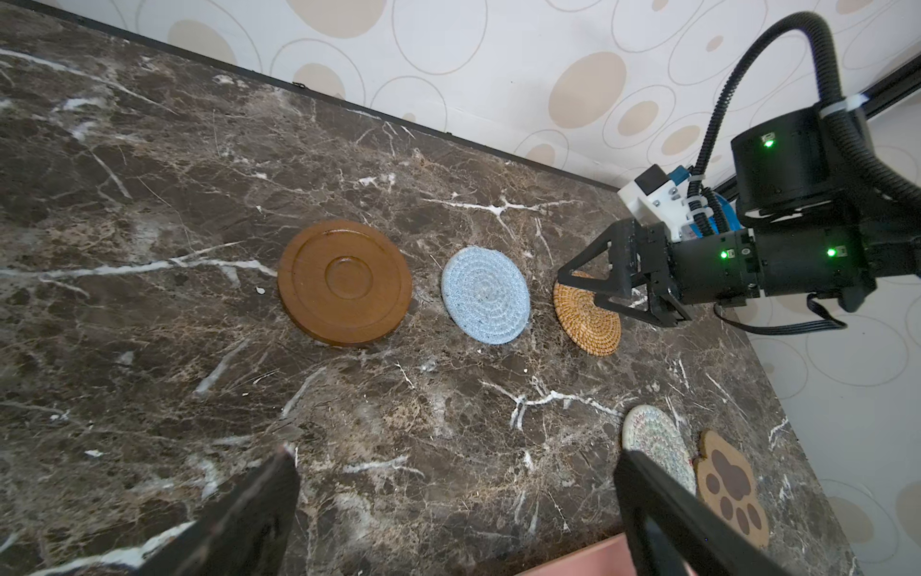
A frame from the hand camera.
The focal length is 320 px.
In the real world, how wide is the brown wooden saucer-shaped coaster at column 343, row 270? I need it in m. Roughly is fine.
0.11 m

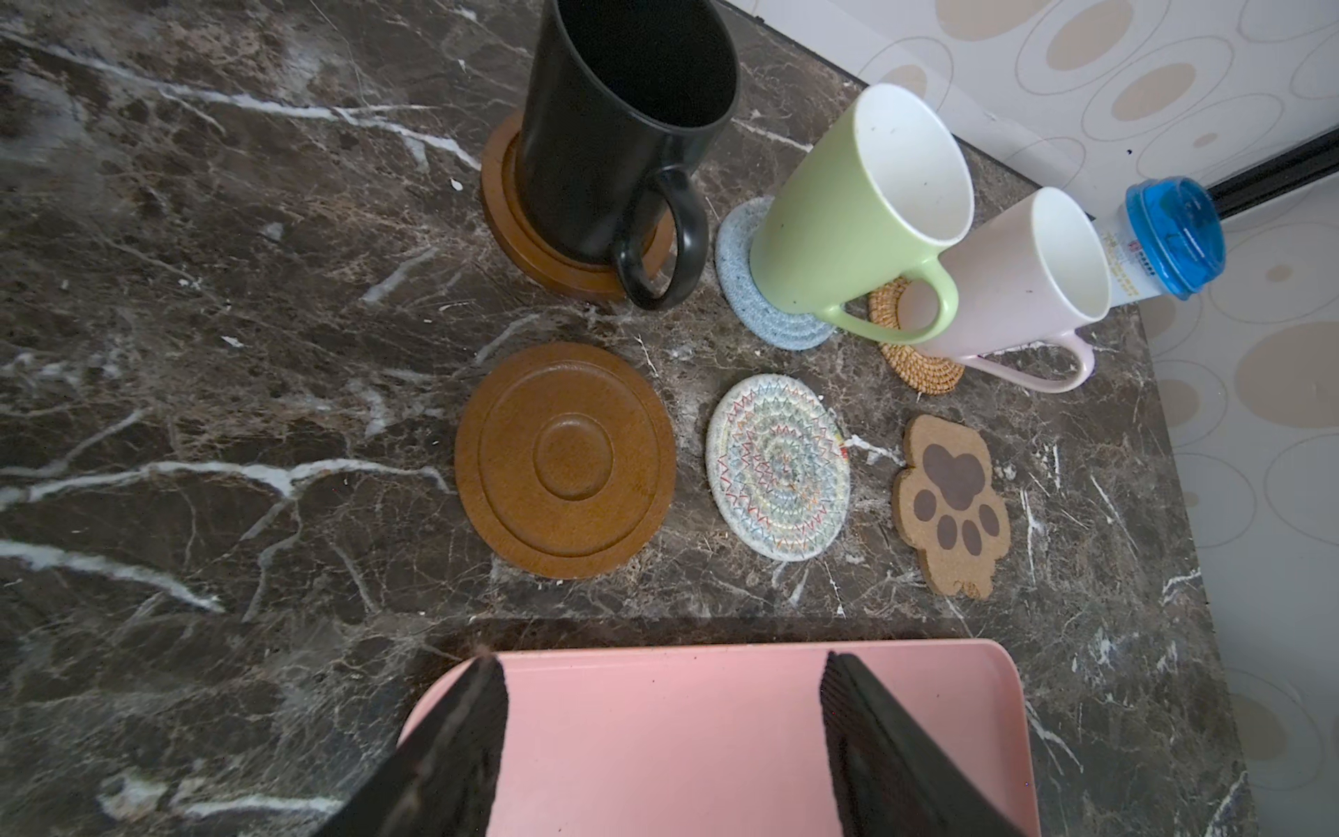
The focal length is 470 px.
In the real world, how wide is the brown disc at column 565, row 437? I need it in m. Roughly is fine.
0.11 m

